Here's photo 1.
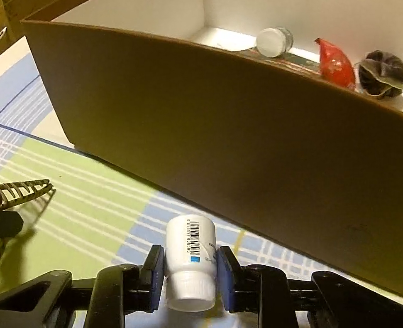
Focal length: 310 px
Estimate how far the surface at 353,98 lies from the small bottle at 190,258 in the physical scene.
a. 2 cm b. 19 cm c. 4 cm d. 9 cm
d. 9 cm
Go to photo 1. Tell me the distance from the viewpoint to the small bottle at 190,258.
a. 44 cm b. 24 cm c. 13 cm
c. 13 cm
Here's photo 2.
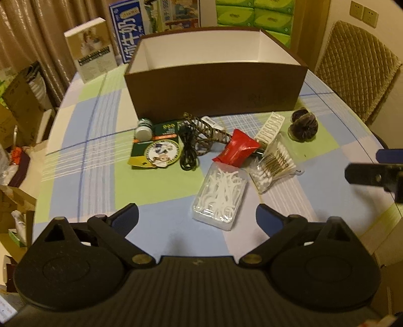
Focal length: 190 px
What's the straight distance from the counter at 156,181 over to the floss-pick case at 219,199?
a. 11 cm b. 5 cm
a. 11 cm
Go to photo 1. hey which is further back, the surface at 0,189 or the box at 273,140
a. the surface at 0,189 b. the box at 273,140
a. the surface at 0,189
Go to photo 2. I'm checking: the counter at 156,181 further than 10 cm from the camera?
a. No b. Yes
b. Yes
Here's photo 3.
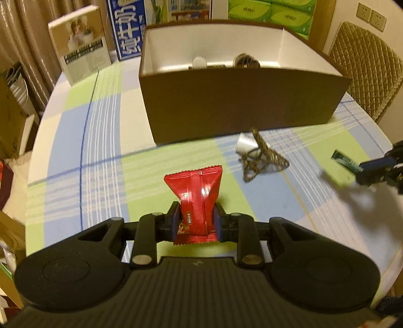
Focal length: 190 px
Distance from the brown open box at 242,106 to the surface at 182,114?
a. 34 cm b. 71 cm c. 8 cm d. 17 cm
c. 8 cm
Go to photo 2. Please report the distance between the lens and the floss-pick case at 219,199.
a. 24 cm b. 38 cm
a. 24 cm
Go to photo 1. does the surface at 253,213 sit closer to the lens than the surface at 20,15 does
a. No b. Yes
b. Yes
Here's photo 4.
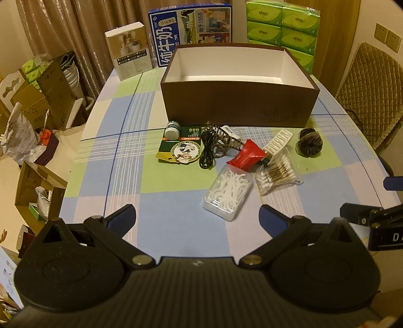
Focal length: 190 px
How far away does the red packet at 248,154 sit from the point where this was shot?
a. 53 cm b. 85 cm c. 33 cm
c. 33 cm
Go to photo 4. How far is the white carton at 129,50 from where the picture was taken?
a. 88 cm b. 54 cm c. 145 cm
b. 54 cm
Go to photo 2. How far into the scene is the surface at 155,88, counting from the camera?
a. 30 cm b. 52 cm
a. 30 cm
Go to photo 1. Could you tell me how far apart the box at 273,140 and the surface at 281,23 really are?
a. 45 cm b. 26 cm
b. 26 cm
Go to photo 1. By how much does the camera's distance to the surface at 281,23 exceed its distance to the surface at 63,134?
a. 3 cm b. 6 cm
b. 6 cm
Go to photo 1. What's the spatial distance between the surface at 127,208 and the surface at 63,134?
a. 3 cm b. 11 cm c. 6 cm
b. 11 cm
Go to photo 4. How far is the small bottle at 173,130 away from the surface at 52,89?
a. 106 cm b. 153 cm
a. 106 cm
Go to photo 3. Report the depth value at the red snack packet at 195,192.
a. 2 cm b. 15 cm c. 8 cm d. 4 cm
b. 15 cm
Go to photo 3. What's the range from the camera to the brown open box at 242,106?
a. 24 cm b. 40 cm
a. 24 cm
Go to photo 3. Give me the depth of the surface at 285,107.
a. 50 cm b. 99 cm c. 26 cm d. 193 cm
c. 26 cm
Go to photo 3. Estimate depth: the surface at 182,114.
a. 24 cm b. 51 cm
a. 24 cm
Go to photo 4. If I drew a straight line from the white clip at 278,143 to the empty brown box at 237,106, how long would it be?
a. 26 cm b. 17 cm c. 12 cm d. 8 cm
c. 12 cm
